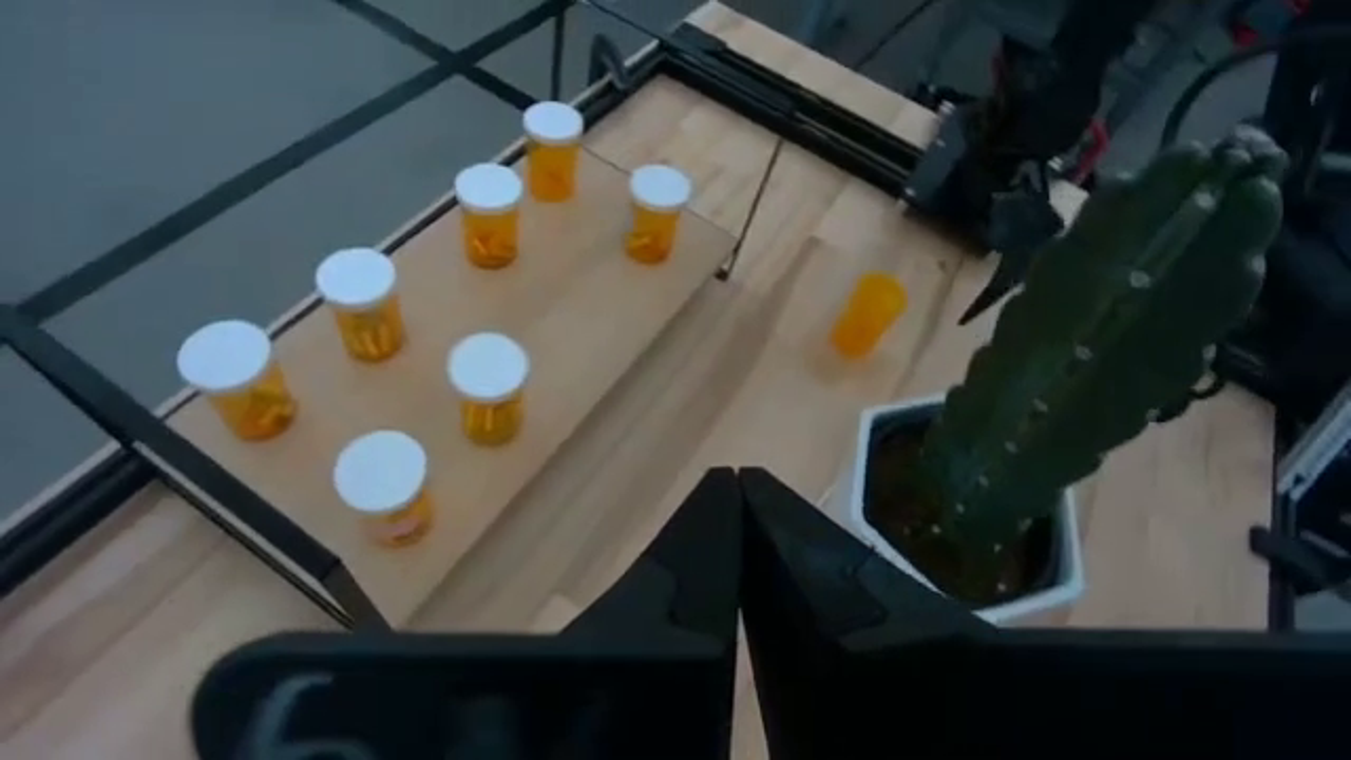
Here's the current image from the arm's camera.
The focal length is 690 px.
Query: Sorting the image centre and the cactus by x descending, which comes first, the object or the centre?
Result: the object
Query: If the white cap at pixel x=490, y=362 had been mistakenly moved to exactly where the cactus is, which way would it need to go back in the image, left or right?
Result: left
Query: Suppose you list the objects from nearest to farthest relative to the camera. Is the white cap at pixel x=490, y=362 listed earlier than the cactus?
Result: no
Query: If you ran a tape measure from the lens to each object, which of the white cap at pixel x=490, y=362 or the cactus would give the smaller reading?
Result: the cactus
